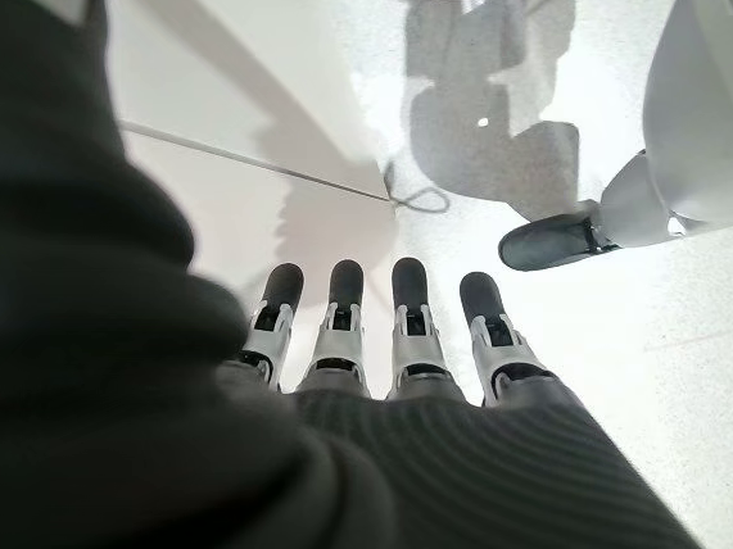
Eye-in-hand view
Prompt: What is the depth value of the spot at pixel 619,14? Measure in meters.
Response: 0.46 meters

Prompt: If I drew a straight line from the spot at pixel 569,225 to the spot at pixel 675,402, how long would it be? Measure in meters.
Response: 0.27 meters

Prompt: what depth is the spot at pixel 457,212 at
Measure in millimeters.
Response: 548 millimeters

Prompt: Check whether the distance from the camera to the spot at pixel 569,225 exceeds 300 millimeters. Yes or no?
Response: yes

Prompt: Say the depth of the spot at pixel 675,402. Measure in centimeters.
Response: 50 centimeters

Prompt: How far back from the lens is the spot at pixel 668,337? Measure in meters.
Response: 0.50 meters

